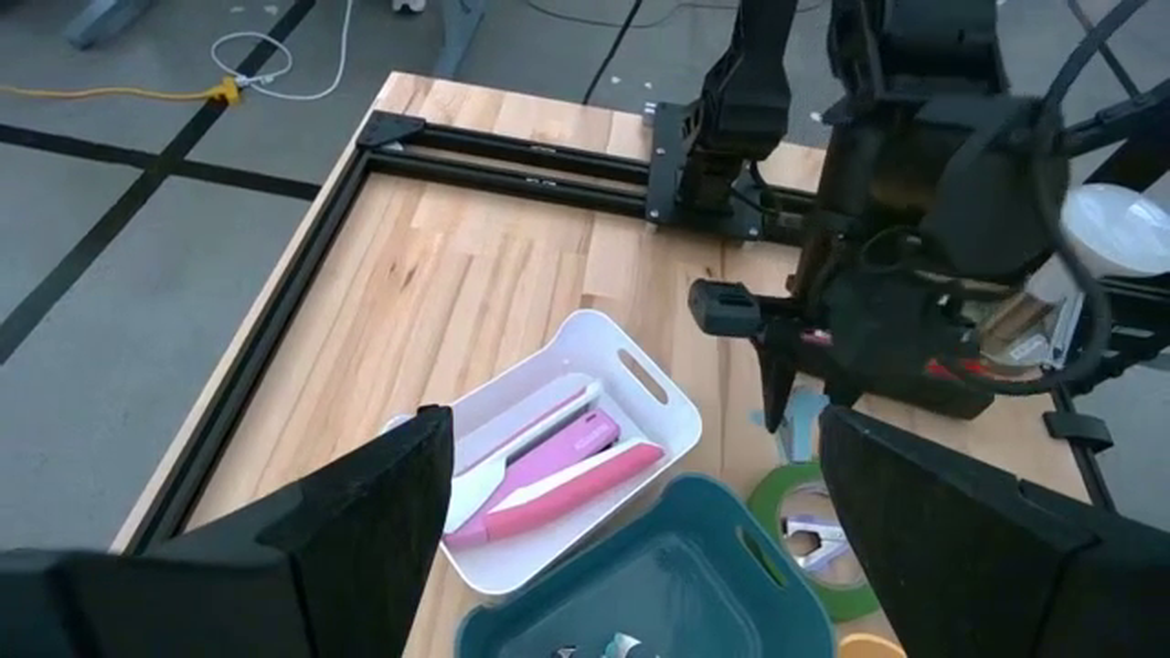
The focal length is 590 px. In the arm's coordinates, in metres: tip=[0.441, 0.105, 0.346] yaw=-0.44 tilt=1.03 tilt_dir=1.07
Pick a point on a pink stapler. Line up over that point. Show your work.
Pink stapler: at (558, 479)
Spot straight below the gripper: below the picture
Offset right in the picture ~ -0.005 m
Offset up in the picture ~ 0.136 m
Picture right, in the arm's axes = (cos(yaw), sin(yaw)) = (cos(-0.44), sin(-0.44)) = (0.905, -0.426)
Picture up, in the arm's axes = (-sin(yaw), cos(yaw)) = (0.426, 0.905)
Move = offset right * picture right + offset up * picture up = -0.005 * (0.905, -0.426) + 0.136 * (0.426, 0.905) = (0.053, 0.125) m
Target = tip + move = (0.441, 0.105) + (0.053, 0.125) = (0.494, 0.230) m
Length of the move = sqrt(0.053**2 + 0.125**2) = 0.136 m
Lined up before moving (within 0.02 m)? 0.136 >= 0.02, so no
